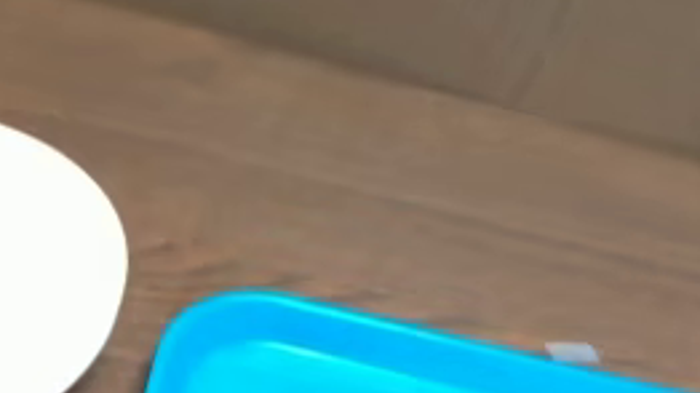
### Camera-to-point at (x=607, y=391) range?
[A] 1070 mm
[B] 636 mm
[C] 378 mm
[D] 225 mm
C

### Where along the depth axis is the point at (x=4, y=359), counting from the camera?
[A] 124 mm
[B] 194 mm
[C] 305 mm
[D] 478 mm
C

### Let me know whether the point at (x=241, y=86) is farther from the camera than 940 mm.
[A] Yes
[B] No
B

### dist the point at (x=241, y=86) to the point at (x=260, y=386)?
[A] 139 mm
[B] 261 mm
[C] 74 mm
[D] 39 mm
B

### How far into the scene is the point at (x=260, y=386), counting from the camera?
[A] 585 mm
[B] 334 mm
B

